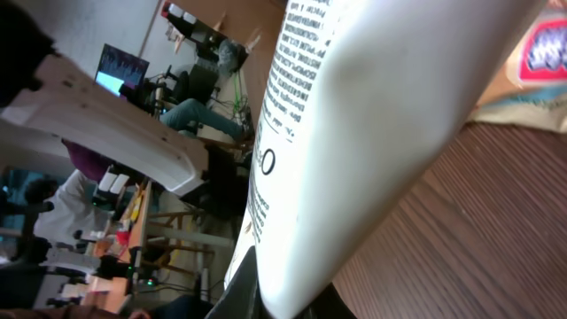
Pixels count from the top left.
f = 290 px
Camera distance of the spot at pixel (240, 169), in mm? roughly 435 mm
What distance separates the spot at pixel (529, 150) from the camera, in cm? roughly 23.0 cm
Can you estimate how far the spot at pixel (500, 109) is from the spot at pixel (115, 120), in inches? roughly 14.2 in
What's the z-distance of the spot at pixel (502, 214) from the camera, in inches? roughly 9.1 in
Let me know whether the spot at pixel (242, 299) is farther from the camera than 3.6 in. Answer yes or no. no
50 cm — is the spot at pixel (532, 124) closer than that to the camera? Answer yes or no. yes
